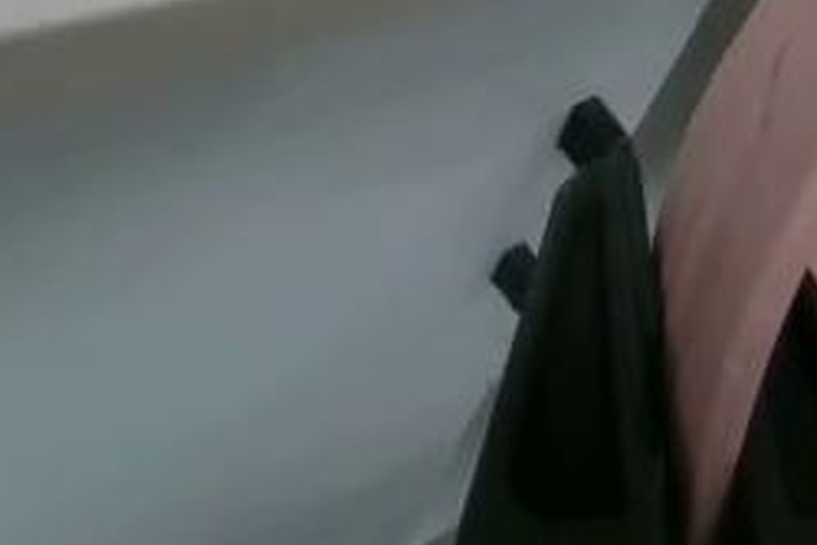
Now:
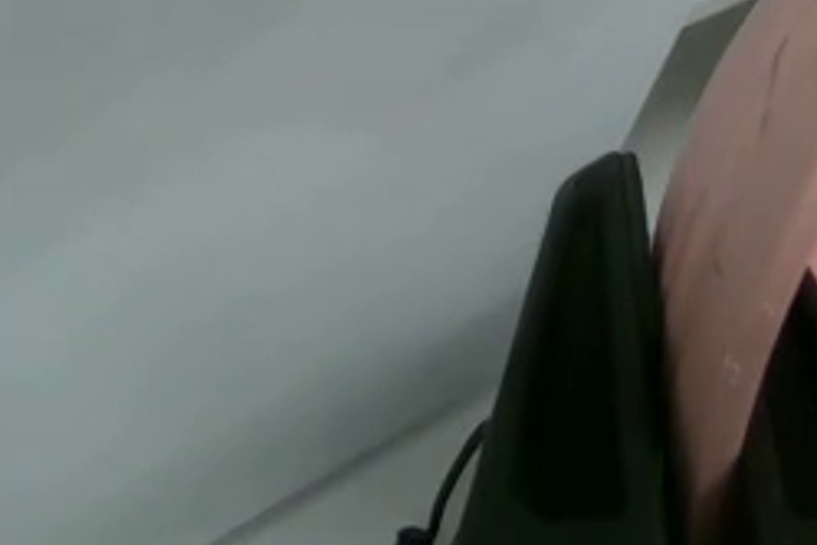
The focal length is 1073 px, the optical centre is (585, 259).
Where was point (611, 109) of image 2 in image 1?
[430, 460]
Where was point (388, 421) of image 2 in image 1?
out of view
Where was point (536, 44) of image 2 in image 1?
[364, 447]
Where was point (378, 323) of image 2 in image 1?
out of view
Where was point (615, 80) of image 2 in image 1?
[430, 446]
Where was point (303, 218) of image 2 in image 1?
out of view
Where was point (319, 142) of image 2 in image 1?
[196, 535]
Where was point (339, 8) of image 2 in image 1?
[216, 473]
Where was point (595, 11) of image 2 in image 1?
[409, 421]
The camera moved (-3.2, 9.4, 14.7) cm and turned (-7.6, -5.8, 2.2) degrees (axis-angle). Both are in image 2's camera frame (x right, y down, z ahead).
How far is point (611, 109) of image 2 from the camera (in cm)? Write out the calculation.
Match in image 1: (430, 460)
Lens distortion: small
Without the rotation = (430, 460) rotated by (7.6, 5.8, -2.2) degrees = (546, 318)
Parallax in y = 318 - 109 = 209 px
Pixels from centre = 318 - 259 = 59 px
Depth = (focal length · move down - pixels from centre · move ahead) / parallax = (1073 · 9.4 - 59 · 14.7) / 209 = (10086.2 - 867.3) / 209 = 9218.9 / 209 = 44.1 cm
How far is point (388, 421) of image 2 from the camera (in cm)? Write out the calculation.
Match in image 1: out of view, so can't triangulate
Estimated depth ≈ 61.0 cm
